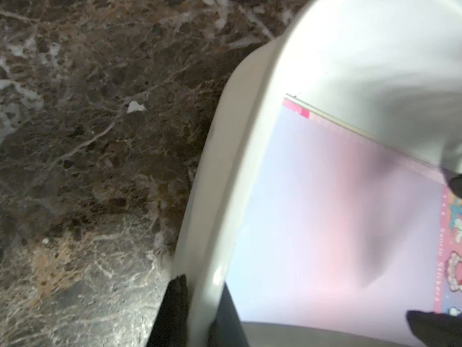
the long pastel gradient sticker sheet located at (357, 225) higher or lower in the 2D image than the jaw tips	higher
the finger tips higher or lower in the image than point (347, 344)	higher
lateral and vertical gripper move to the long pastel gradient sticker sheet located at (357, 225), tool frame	right 9.0 cm / down 2.0 cm
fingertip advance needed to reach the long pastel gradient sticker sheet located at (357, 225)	4.9 cm
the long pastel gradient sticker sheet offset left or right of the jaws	right 9.0 cm
